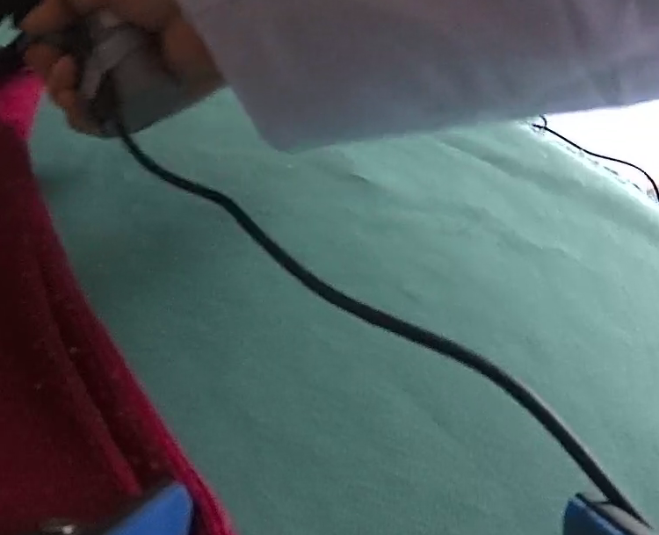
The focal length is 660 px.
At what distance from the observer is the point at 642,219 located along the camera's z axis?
0.297 m

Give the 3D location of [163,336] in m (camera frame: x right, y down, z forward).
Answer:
(-0.057, 0.023, 0.221)

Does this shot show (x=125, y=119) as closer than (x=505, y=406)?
No

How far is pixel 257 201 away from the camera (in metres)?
0.291

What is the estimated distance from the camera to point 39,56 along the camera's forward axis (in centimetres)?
28.6

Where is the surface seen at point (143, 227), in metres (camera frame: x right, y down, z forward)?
(-0.080, -0.018, 0.274)

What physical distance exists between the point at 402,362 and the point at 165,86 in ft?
0.512

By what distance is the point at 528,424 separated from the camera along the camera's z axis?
0.632 ft

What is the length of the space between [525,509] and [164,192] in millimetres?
211

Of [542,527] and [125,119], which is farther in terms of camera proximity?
[125,119]

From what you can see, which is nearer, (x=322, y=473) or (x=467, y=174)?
(x=322, y=473)

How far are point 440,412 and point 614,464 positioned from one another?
0.188 feet

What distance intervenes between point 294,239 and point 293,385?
0.081 meters

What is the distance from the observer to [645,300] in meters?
0.245

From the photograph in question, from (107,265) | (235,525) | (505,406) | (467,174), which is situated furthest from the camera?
(467,174)

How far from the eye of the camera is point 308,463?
18.0 centimetres

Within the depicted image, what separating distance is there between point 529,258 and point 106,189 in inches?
7.74

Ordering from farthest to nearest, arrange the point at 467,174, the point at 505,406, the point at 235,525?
the point at 467,174
the point at 505,406
the point at 235,525

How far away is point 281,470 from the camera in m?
0.178

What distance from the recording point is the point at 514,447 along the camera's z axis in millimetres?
186

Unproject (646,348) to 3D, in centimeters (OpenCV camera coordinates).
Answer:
(11.8, 2.9, 22.2)

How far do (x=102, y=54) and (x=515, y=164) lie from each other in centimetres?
21.1

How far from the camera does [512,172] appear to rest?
0.324 meters
